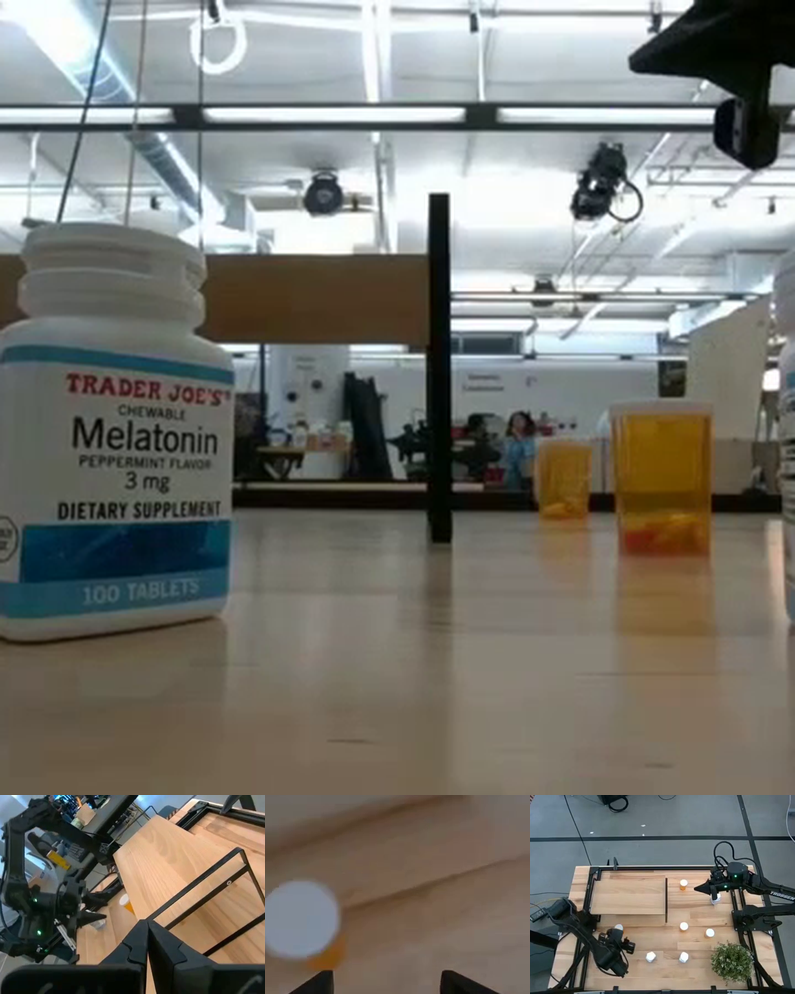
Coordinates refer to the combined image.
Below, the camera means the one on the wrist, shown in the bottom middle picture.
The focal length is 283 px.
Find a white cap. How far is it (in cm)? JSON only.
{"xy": [299, 920], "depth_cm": 15.4}
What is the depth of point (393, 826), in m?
0.251
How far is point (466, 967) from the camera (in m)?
0.213
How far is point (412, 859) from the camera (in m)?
0.241
